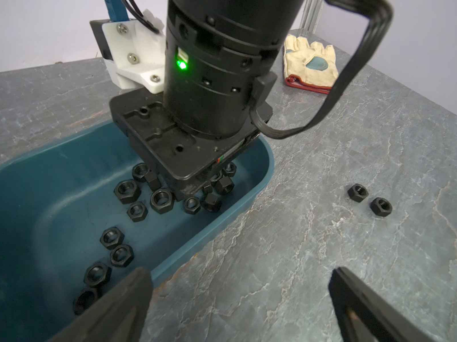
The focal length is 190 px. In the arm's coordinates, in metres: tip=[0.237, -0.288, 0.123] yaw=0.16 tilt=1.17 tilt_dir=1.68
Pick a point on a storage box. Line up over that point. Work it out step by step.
Storage box: pixel (35, 201)
Spot straight below the gripper: (224, 307)
Offset right in the image ~ -0.195 m
Offset up in the image ~ 0.077 m
Image right, in the arm's axes = (cos(yaw), sin(yaw)) = (cos(0.16), sin(0.16)) = (0.987, 0.159)
Image up, in the arm's axes = (-sin(yaw), cos(yaw)) = (-0.159, 0.987)
Move = offset right * image right + offset up * image up = -0.195 * (0.987, 0.159) + 0.077 * (-0.159, 0.987) = (-0.205, 0.045) m
New position = tip + move = (0.237, -0.288) + (-0.205, 0.045) = (0.032, -0.243) m
Length of the move = sqrt((-0.205)**2 + 0.045**2) = 0.210 m
Lined up before moving (within 0.02 m)? 0.210 >= 0.02, so no
